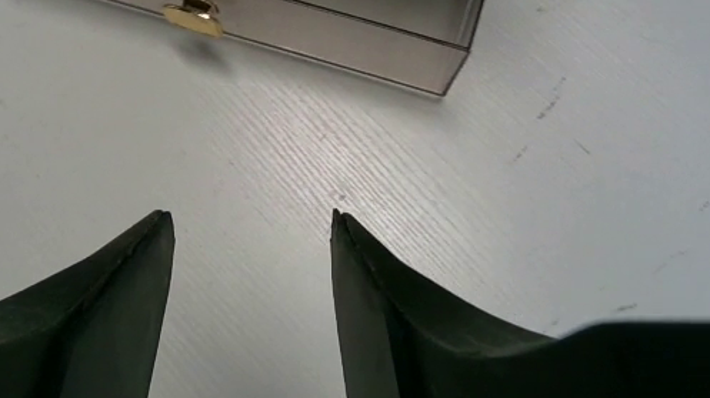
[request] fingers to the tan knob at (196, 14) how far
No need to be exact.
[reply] The distance from the fingertips to the tan knob at (196, 14) is 22 cm.
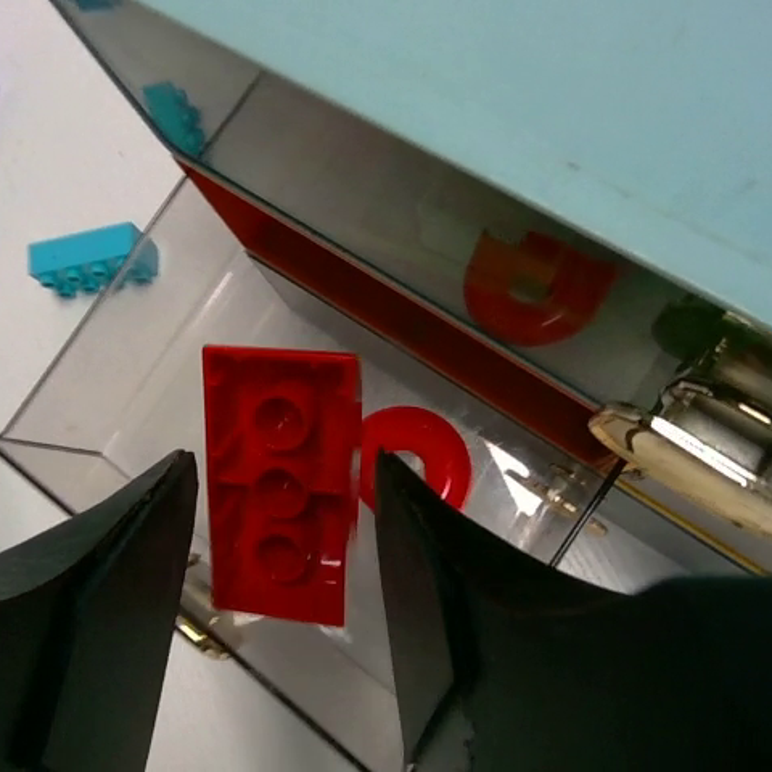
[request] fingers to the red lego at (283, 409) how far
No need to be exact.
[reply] The distance from the fingertips to the red lego at (283, 409) is 2 cm.
